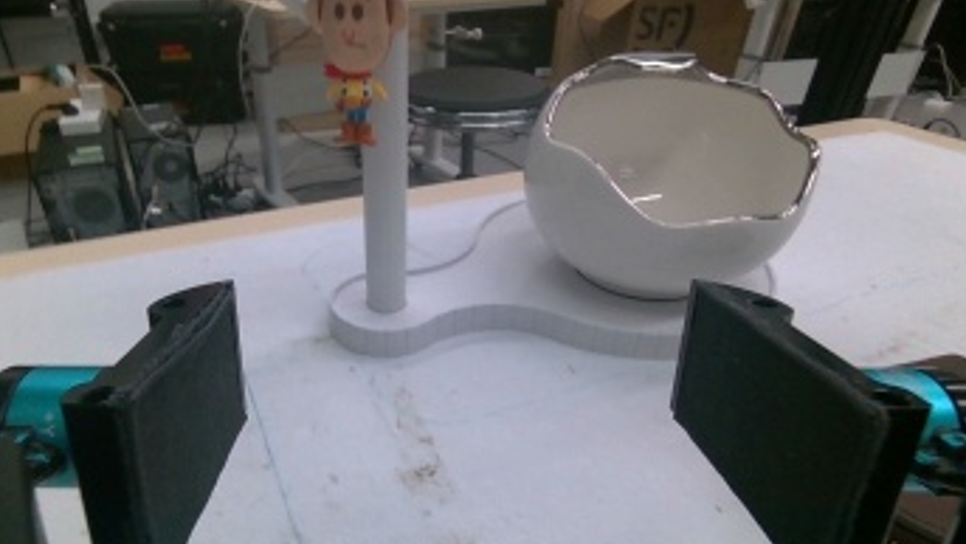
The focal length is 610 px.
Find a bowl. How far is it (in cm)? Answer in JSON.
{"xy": [671, 164], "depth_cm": 35.1}
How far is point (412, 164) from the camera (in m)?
2.190
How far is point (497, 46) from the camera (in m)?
2.739
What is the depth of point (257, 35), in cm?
158.8
